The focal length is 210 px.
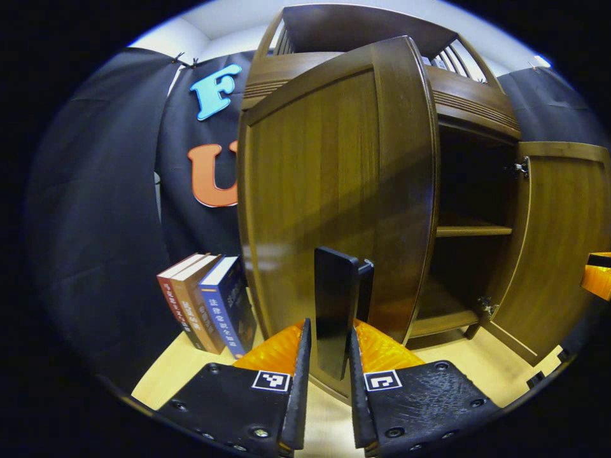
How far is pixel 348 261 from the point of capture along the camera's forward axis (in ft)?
0.304

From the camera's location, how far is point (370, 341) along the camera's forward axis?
89mm

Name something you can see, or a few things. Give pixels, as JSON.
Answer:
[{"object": "light wooden floor", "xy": [181, 375]}]

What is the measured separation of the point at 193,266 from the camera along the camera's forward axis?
0.197 m

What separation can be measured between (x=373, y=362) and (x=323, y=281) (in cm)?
5.5

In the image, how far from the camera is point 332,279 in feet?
0.329

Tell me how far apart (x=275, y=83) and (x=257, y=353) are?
219 mm

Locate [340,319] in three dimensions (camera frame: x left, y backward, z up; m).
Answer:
(-0.018, -0.101, -0.056)

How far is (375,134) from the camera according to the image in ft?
0.313

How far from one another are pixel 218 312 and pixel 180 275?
2.22 inches

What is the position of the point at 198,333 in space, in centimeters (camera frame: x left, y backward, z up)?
(13.5, -19.2, -14.1)

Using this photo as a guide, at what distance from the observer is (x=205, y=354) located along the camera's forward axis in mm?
207

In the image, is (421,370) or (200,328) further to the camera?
(200,328)

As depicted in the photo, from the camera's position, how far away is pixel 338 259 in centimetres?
9.7

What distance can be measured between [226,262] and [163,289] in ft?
0.281

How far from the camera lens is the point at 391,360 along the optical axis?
2.71 inches
